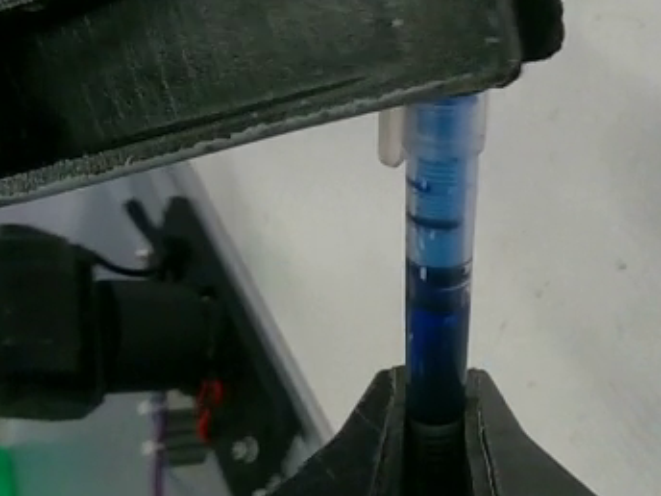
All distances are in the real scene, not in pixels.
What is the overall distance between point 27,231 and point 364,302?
17.3 cm

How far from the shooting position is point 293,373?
394 millimetres

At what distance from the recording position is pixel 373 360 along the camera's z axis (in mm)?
341

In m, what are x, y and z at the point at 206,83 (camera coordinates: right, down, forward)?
(-0.016, -0.021, 0.100)

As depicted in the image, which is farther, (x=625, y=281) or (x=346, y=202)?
(x=346, y=202)

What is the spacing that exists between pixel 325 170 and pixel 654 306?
0.199 metres

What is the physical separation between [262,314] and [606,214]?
229 mm

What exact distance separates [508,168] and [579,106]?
0.125 ft

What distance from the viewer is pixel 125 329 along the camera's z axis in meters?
0.403

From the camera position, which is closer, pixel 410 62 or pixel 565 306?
pixel 410 62

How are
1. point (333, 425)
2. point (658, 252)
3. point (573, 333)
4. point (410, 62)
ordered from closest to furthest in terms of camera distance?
point (410, 62) < point (658, 252) < point (573, 333) < point (333, 425)

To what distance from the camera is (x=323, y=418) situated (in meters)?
0.370

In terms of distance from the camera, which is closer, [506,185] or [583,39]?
[583,39]

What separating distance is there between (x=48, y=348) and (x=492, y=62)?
0.321 meters

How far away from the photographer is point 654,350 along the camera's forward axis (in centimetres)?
22.2

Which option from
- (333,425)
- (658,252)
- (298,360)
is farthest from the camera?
(298,360)

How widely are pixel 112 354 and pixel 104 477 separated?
0.256 meters

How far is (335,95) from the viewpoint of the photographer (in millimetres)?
92

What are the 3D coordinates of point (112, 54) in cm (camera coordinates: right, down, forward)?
(-2.9, -2.6, 10.5)

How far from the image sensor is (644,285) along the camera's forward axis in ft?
0.743

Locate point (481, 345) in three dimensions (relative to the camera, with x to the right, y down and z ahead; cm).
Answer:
(5.8, 3.7, 28.5)

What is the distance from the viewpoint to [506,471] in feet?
0.304

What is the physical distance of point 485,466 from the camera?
0.313 ft
